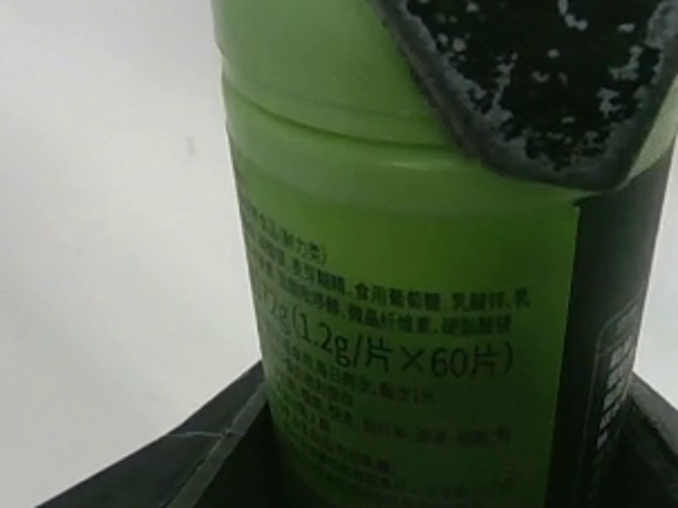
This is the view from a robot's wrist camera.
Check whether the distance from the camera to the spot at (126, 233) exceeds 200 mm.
yes
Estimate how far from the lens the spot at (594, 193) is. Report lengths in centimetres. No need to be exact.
8 cm
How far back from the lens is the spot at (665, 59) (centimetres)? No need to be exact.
7 cm
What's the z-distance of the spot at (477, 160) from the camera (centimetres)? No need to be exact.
8 cm
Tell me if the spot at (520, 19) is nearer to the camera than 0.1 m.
yes
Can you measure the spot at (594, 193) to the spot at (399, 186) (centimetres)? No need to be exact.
2 cm
